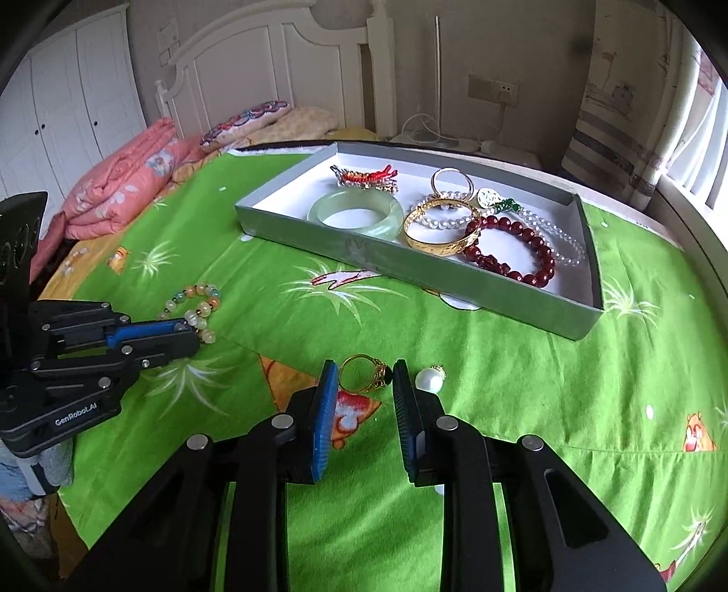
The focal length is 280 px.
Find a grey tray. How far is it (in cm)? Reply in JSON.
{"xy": [410, 260], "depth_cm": 16.9}
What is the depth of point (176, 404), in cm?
13.4
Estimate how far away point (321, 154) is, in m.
0.297
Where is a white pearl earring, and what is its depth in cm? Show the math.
Pixel: (428, 378)
Endpoints: (417, 374), (444, 382)
Size in pixels = √((444 − 417)² + (382 − 374)²) = 28 px
Actual size ≈ 1.4 cm
Distance = focal length × actual size / size in pixels = 280 × 1.4 / 28 = 14.0 cm
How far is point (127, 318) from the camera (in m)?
0.130
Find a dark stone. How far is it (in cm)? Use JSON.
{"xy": [364, 374], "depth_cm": 14.4}
